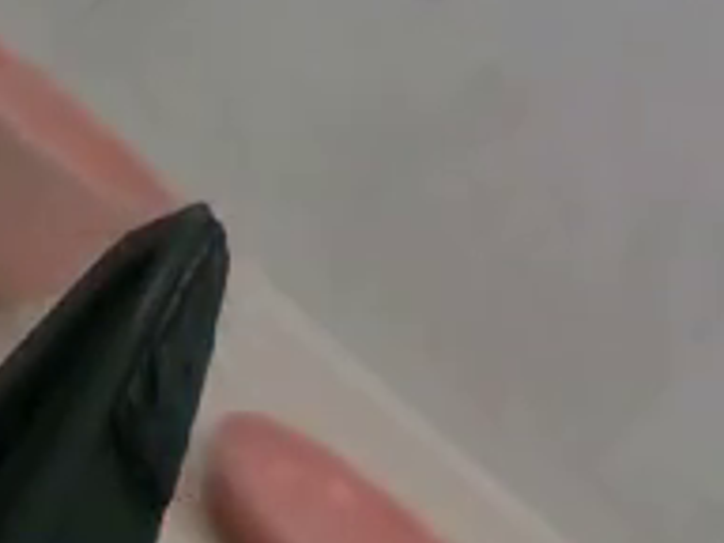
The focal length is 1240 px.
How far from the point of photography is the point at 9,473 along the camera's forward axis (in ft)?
0.30

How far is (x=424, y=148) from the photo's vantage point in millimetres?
953

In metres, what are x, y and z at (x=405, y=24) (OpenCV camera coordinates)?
(0.036, -0.189, 0.956)

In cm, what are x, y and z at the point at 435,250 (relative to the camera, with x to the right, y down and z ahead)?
(5.8, -1.6, 95.2)

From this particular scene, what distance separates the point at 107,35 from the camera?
3.313ft

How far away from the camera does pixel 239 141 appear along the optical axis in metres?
0.99

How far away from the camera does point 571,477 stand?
36.49 inches

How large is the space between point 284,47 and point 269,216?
13.1 cm

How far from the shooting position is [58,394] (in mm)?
99

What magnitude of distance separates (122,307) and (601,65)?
851 millimetres

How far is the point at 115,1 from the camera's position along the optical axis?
3.307 feet

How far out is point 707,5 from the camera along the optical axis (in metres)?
0.90

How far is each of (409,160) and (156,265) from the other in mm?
849

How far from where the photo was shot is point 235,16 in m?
0.99

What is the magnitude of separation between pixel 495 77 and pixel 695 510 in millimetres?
364

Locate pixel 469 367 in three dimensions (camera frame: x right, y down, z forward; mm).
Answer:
(84, 74, 946)
